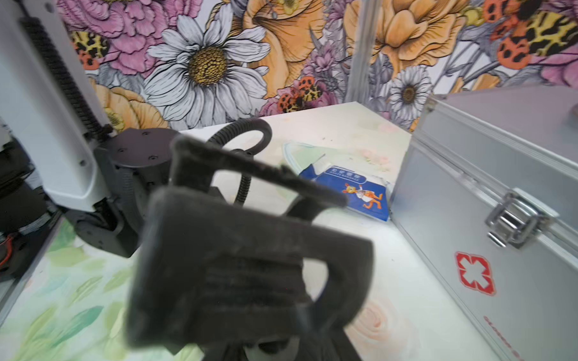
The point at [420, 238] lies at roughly 265 millimeters from the camera.
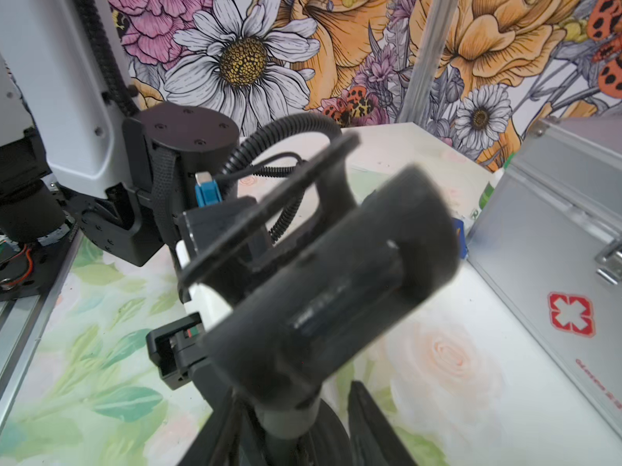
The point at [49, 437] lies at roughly 180 millimeters from the camera.
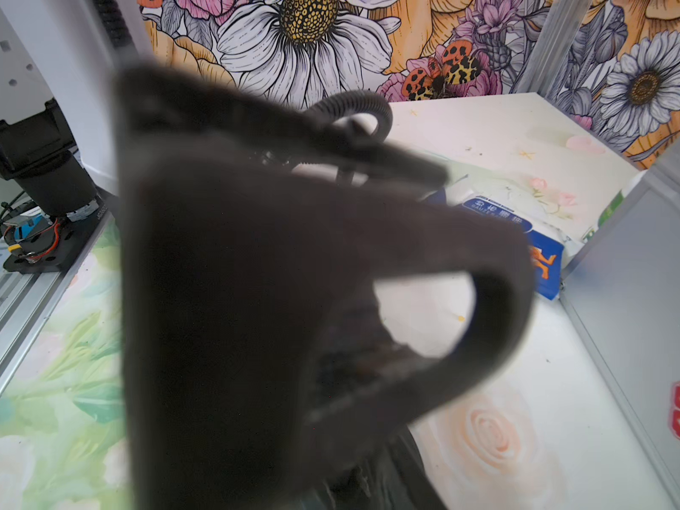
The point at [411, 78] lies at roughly 580 millimeters from the camera.
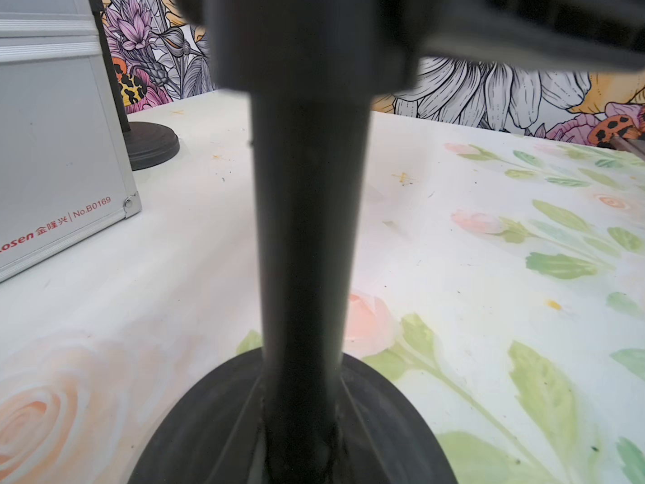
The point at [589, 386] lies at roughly 161 millimeters from the camera.
